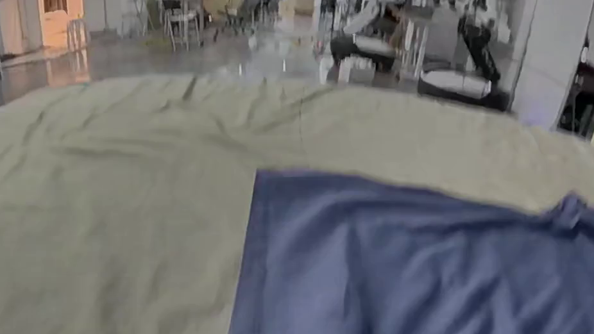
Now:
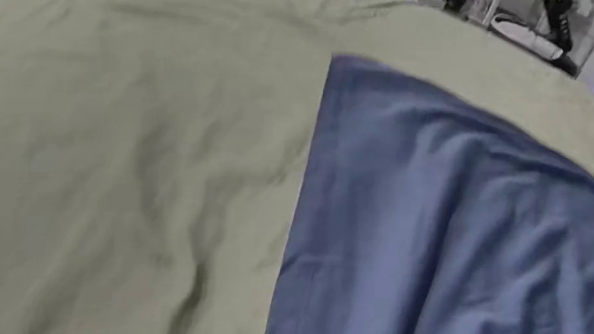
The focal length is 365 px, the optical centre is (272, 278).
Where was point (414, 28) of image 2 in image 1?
[336, 117]
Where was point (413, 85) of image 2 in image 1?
[333, 182]
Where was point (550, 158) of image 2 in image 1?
[474, 212]
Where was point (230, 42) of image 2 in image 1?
[167, 177]
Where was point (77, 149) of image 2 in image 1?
[49, 304]
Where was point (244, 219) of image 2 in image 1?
out of view
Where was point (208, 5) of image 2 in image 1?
[146, 138]
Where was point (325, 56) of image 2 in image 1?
[250, 174]
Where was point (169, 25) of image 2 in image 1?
[113, 166]
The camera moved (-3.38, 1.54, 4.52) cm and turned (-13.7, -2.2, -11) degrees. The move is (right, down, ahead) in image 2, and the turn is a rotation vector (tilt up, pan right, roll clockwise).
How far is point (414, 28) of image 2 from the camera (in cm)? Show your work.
Match in image 1: (336, 117)
Lens distortion: too large to triangulate
Depth ≈ 53.2 cm
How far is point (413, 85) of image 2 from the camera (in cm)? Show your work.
Match in image 1: (333, 182)
Lens distortion: too large to triangulate
Depth ≈ 34.6 cm
